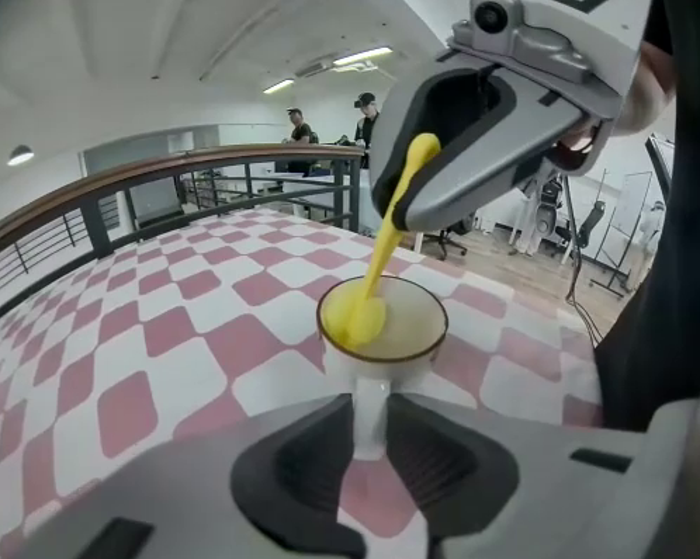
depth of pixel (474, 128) 7.3 centimeters
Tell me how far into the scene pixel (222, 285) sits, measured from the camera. 30.6 centimeters
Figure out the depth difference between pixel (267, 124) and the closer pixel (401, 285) 468.6 centimeters
